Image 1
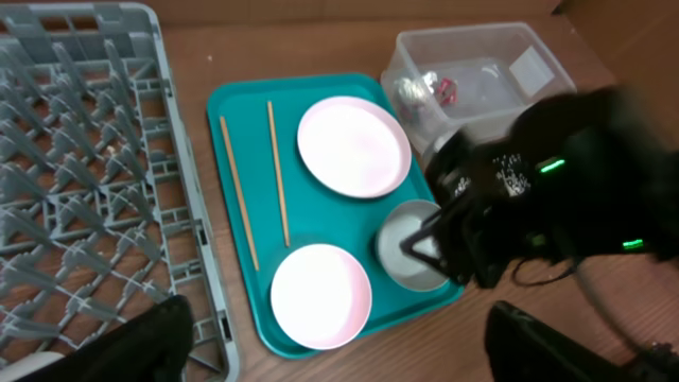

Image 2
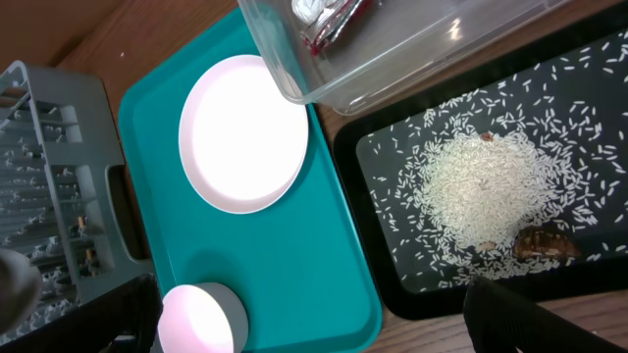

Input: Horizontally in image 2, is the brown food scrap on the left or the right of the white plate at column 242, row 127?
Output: right
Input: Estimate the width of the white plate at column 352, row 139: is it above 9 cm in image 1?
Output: Yes.
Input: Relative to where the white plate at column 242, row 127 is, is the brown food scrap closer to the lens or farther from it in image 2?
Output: closer
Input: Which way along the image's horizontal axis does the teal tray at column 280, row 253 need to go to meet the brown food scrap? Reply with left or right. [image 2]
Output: right
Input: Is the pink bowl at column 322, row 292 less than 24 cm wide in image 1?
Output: Yes.
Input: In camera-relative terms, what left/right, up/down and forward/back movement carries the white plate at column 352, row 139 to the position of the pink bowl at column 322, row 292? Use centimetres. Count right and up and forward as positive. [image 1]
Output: [-4.5, -21.6, -11.6]
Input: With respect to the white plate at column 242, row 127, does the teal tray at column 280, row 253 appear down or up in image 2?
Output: down
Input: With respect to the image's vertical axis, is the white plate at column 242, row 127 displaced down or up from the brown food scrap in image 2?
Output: up
